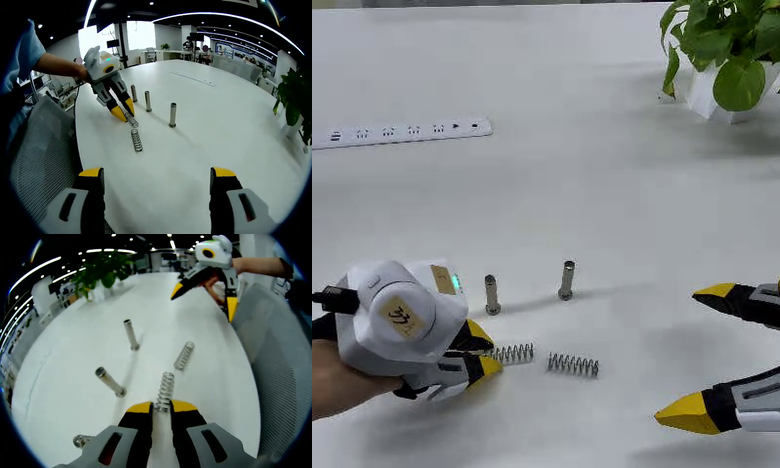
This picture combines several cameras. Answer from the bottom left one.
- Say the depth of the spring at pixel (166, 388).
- 12.6cm
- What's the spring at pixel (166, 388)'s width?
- 1.7cm
